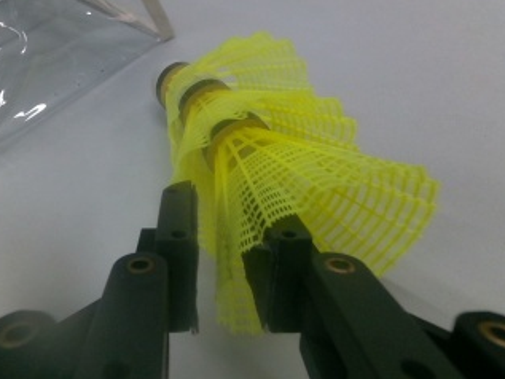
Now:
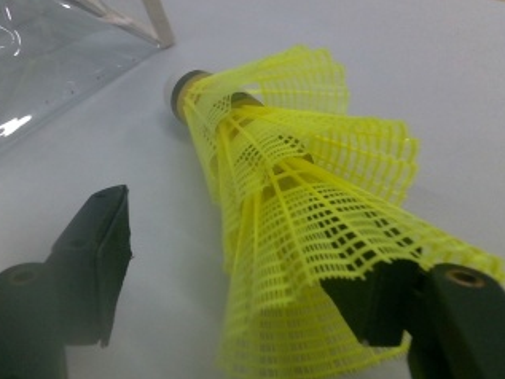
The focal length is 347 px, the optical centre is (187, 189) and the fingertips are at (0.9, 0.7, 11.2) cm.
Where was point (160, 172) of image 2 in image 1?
[148, 155]
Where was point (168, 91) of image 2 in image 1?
[154, 81]
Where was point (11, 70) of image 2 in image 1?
[23, 66]
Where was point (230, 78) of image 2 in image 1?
[200, 65]
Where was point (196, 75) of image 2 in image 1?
[178, 66]
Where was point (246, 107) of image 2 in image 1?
[215, 91]
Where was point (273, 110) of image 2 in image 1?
[236, 91]
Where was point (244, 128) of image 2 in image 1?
[207, 106]
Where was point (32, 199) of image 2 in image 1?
[39, 178]
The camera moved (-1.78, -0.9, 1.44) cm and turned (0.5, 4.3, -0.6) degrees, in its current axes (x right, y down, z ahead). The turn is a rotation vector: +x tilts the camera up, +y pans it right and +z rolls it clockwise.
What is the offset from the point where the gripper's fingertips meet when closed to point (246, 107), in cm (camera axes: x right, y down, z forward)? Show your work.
Same point in image 1: (215, 91)
Lens distortion: small
Corrected for the turn = (215, 91) rotated by (-0.5, -4.3, 0.6) degrees = (190, 95)
Shift in x = 190 - 246 = -56 px
Pixels from centre = 190 - 187 = 3 px
Depth = (focal length * move right - pixels from centre * move ahead) / shift = (347 * (-1.78) - 3 * 1.44) / (-56) = (-617.66 - 4.32) / (-56) = -621.98 / (-56) = 11.1 cm
Right of the camera = (x - centre x) * depth / focal length = (246 - 187) * 11.1 / 347 = 1.9 cm
Down from the camera = (y - centre y) * depth / focal length = (107 - 189) * 11.1 / 347 = -2.6 cm
From the fingertips = (right, down, depth) - fingertips = (1.9, -2.6, 11.1) - (0.9, 0.7, 11.2) = (1.0, -3.3, -0.1) cm
Between the fingers? no
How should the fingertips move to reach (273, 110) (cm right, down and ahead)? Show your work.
Same point in image 1: (236, 91)
Lens distortion: small
Corrected for the turn = (236, 91) rotated by (-0.5, -4.3, 0.6) degrees = (211, 95)
Shift in x = 211 - 273 = -62 px
Pixels from centre = 211 - 187 = 24 px
Depth = (focal length * move right - pixels from centre * move ahead) / shift = (347 * (-1.78) - 24 * 1.44) / (-62) = (-617.66 - 34.56) / (-62) = -652.22 / (-62) = 10.5 cm
Right of the camera = (x - centre x) * depth / focal length = (273 - 187) * 10.5 / 347 = 2.6 cm
Down from the camera = (y - centre y) * depth / focal length = (110 - 189) * 10.5 / 347 = -2.4 cm
From the fingertips = (right, down, depth) - fingertips = (2.6, -2.4, 10.5) - (0.9, 0.7, 11.2) = (1.7, -3.1, -0.7) cm
Between the fingers? no
